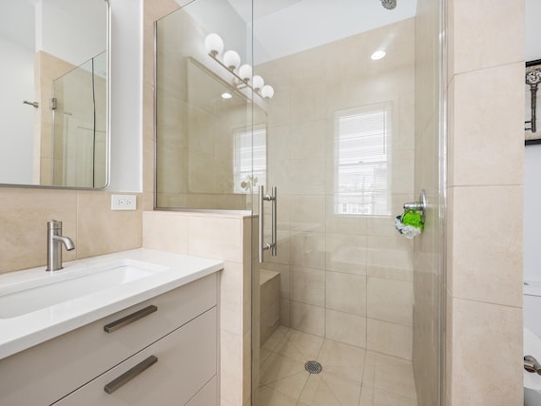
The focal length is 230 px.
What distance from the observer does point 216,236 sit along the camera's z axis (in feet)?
3.46

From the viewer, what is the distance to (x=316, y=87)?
62.8 inches

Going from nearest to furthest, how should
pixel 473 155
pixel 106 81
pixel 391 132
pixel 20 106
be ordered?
pixel 473 155 → pixel 20 106 → pixel 106 81 → pixel 391 132

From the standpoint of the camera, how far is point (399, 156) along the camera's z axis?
1.42 m

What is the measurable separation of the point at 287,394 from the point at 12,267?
1.44 meters

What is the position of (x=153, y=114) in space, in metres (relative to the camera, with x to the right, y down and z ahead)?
(-0.75, -0.57, 1.43)

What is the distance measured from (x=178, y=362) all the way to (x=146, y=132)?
1248mm

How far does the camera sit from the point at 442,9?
788 mm

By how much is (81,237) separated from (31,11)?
3.22 ft

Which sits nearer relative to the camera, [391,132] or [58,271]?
[58,271]

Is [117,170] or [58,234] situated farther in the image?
[117,170]

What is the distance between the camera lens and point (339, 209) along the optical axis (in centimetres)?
160

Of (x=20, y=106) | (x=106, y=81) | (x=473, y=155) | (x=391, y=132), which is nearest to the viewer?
(x=473, y=155)

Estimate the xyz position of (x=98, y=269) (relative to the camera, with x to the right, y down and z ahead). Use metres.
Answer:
(-0.75, 0.29, 0.97)

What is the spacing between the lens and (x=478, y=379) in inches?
26.9

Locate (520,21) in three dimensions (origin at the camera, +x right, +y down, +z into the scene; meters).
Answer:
(0.68, -0.49, 0.63)

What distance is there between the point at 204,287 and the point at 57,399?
50 cm

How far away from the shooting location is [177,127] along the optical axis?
1.45 metres

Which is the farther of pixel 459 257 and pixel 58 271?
pixel 58 271

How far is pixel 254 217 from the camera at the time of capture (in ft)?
3.61

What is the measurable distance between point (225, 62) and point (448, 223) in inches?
57.4

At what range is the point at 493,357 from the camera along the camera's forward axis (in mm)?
670

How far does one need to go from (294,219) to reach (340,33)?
128cm
